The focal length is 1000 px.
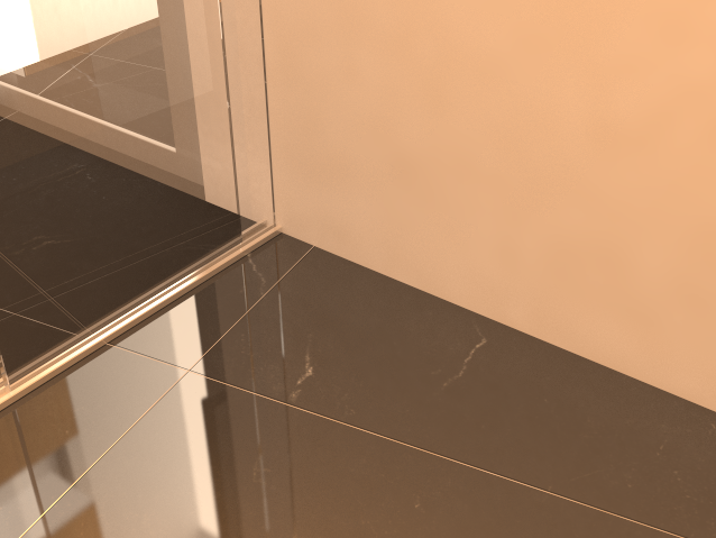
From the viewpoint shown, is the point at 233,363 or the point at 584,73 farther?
the point at 233,363

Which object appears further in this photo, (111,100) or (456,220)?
(456,220)

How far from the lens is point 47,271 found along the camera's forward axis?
6.98 feet

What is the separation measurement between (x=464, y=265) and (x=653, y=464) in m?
0.66

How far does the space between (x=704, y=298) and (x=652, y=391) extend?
27 centimetres

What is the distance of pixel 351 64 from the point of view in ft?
7.58

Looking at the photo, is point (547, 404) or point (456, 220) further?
point (456, 220)

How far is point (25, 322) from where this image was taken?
213 cm

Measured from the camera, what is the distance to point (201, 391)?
2182mm

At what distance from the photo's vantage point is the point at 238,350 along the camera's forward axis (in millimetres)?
2300

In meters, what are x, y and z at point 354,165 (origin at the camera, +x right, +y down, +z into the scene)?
(-0.01, -0.25, 2.45)

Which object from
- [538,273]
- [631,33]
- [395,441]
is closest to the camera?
[631,33]

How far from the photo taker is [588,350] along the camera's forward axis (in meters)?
2.25

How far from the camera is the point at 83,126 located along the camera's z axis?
81.9 inches

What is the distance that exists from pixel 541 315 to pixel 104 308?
101cm

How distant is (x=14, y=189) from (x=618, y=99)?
47.3 inches

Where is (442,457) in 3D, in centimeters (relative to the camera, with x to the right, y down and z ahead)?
(17, 38, 200)

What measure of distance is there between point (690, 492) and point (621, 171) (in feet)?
2.12

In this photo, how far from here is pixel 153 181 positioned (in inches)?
90.3

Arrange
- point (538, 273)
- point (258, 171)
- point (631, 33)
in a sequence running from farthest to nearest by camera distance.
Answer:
point (258, 171) → point (538, 273) → point (631, 33)

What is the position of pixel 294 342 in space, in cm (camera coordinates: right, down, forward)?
(-15, 17, 233)

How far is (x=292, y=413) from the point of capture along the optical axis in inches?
83.4

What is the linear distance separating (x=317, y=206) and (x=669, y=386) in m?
1.00
